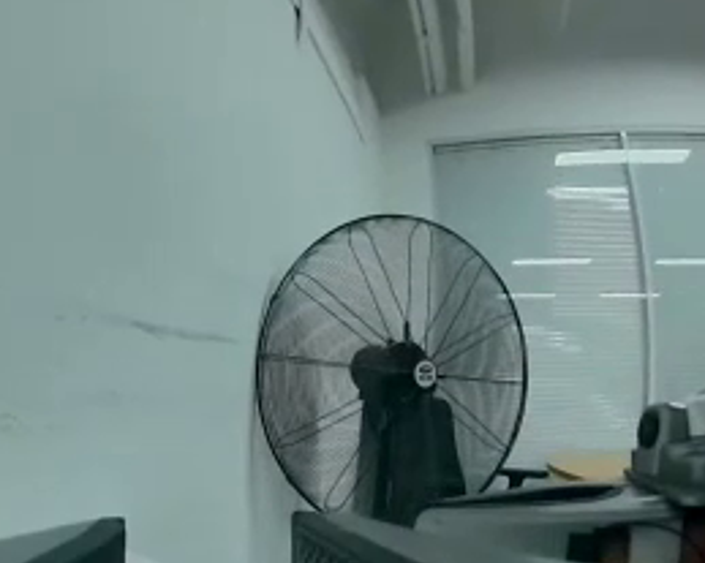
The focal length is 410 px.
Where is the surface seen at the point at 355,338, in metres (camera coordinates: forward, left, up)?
(1.004, -0.009, -0.135)

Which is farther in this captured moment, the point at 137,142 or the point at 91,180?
the point at 137,142

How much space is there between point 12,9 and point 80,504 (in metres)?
0.581

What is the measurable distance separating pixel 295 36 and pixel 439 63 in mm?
1284

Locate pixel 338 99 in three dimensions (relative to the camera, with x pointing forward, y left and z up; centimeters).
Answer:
(162.3, 2.5, 72.0)

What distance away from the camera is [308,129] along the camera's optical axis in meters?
1.236

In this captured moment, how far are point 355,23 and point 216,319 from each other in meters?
2.129

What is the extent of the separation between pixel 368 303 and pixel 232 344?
398 millimetres

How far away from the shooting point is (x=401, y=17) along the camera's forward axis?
262.0 cm

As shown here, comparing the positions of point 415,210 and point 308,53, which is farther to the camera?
point 415,210

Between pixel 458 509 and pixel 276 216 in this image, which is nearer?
pixel 458 509

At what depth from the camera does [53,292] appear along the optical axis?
351 millimetres

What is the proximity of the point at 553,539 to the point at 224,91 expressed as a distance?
2.724 feet

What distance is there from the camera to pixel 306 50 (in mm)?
1279

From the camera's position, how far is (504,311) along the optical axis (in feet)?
3.763

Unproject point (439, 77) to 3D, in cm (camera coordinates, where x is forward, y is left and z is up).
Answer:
(233.9, -53.3, 113.2)

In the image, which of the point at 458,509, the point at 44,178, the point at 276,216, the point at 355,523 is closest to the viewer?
the point at 355,523

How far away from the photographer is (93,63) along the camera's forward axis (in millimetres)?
420

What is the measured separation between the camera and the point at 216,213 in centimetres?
69.8

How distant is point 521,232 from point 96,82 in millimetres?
2141

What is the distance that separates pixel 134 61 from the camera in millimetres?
498

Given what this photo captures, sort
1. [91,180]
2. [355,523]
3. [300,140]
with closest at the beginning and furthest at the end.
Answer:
[355,523] → [91,180] → [300,140]

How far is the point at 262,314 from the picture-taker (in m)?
0.860
